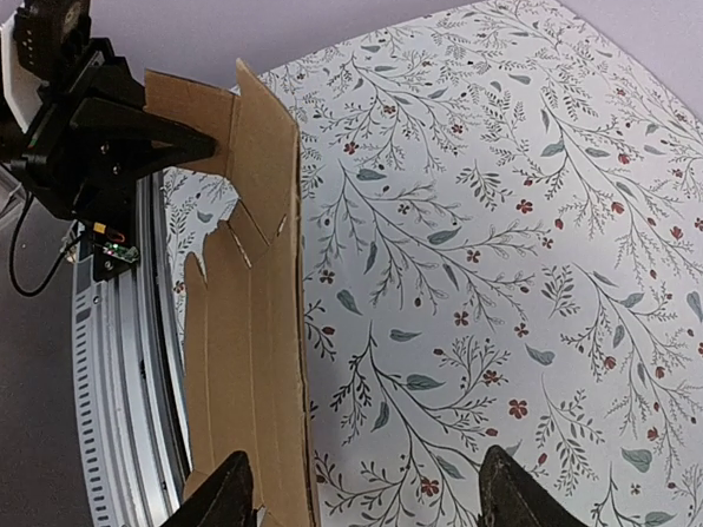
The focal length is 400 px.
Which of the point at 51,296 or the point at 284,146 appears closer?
the point at 284,146

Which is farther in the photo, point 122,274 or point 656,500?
point 122,274

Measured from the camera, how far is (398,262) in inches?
14.96

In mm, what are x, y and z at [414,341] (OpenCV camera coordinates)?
(55, 68, 343)

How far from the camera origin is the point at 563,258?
1.131 feet

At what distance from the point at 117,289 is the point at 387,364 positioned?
34.3cm

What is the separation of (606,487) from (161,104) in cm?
40.8

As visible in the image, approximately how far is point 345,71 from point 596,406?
1.688 feet

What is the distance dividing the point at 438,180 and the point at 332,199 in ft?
0.38

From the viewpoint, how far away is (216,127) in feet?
0.64

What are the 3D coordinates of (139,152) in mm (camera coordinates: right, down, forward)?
(-124, -64, 207)

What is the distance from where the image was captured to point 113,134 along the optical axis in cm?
17.8

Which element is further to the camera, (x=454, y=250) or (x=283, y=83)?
(x=283, y=83)

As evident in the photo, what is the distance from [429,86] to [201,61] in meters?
0.36

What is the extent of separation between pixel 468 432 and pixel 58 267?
574mm

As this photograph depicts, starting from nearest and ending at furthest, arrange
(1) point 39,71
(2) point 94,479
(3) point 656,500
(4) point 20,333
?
(1) point 39,71 < (3) point 656,500 < (2) point 94,479 < (4) point 20,333

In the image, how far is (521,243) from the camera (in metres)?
0.36

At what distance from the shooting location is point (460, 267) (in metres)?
0.36

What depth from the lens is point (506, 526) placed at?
7.6cm

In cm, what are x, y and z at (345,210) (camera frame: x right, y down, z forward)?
(-0.7, -5.6, 41.9)

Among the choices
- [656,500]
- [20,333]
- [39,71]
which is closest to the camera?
[39,71]

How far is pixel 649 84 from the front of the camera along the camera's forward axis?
1.374 ft

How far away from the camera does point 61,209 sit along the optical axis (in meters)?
0.19
